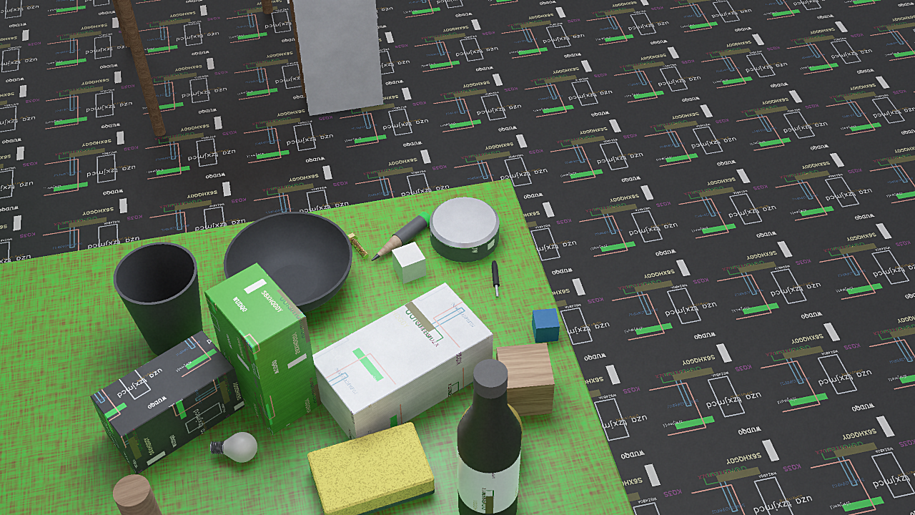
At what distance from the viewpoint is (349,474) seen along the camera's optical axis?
114.1 centimetres

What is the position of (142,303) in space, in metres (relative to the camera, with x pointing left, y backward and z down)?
(0.331, -1.184, 0.048)

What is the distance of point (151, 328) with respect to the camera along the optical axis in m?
1.224

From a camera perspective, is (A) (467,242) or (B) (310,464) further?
(A) (467,242)

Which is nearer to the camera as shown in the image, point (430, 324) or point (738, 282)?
point (430, 324)

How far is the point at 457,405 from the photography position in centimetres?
123.1

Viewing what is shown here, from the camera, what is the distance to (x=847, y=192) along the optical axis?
8.597 ft

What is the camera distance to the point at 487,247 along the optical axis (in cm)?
135.6

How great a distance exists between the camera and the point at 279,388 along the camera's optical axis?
1164 mm

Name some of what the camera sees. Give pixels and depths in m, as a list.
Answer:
- cup (159, 282): 1.276 m
- can (464, 229): 1.357 m

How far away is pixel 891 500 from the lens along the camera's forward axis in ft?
6.848

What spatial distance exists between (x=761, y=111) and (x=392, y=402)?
190.5 centimetres

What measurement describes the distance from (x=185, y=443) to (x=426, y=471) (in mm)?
265

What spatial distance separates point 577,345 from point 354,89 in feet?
2.947

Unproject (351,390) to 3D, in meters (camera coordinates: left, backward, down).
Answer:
(0.109, -1.163, 0.137)

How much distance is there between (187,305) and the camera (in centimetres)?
121.6

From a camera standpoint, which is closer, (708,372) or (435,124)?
(708,372)

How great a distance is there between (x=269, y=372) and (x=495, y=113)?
1.768 meters
